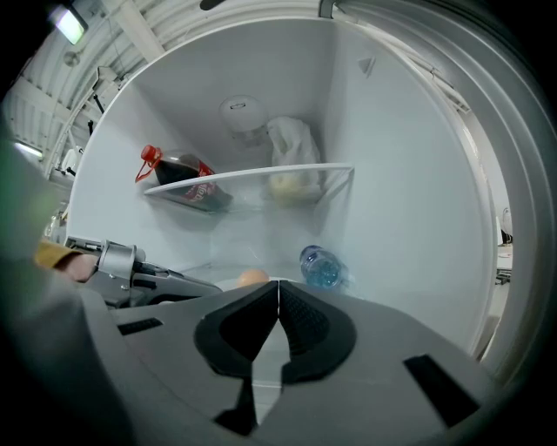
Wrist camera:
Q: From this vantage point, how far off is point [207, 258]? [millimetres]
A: The camera is 434 mm from point [207, 258].
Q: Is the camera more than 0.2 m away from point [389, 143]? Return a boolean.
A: false
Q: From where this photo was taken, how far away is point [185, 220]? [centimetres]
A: 34.3 cm, roughly.
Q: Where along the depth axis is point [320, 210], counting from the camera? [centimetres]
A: Point [320, 210] sits about 37.4 cm away.
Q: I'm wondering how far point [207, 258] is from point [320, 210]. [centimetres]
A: The distance is about 42.0 cm.
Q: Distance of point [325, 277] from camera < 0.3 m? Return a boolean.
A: true
